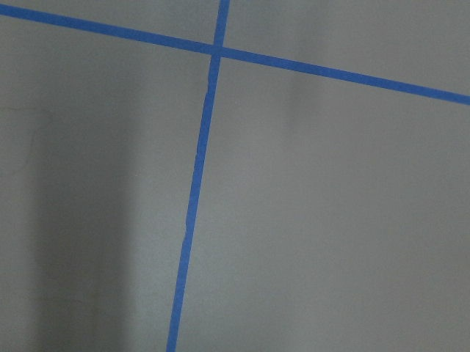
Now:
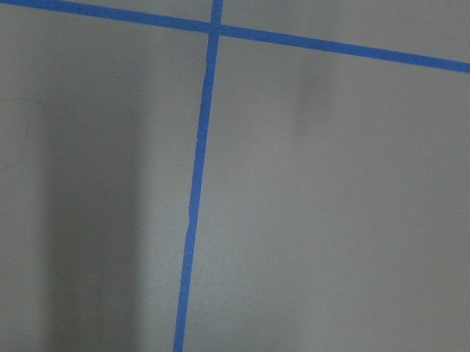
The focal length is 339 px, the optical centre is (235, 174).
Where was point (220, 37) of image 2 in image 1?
[222, 58]
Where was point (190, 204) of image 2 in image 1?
[187, 214]
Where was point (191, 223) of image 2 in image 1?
[187, 232]
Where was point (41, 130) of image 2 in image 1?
[46, 139]
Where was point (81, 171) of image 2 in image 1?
[83, 179]
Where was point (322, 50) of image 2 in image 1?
[315, 74]
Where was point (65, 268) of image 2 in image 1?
[63, 274]
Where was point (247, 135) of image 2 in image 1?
[243, 150]
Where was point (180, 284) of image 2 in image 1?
[174, 291]
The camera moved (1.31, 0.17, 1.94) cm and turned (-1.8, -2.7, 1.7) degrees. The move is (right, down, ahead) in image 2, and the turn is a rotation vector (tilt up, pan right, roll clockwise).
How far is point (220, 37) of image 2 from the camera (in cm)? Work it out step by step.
In image 1: (222, 58)
Lens distortion: small
Without the rotation = (222, 58) rotated by (1.8, 2.7, -1.7) degrees = (234, 46)
Disparity in x = 234 - 220 = 14 px
Pixels from centre = 234 - 235 = -1 px
Depth = (focal length × move right - pixels from centre × move ahead) / disparity = (339 × 1.31 - (-1) × 1.94) / 14 = (444.09 - (-1.94)) / 14 = 446.03 / 14 = 31.9 cm
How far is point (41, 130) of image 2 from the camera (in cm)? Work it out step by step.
In image 1: (46, 139)
Lens distortion: small
Without the rotation = (46, 139) rotated by (1.8, 2.7, -1.7) degrees = (65, 134)
Disparity in x = 65 - 41 = 24 px
Pixels from centre = 65 - 235 = -170 px
Depth = (focal length × move right - pixels from centre × move ahead) / disparity = (339 × 1.31 - (-170) × 1.94) / 24 = (444.09 - (-329.8)) / 24 = 773.89 / 24 = 32.2 cm
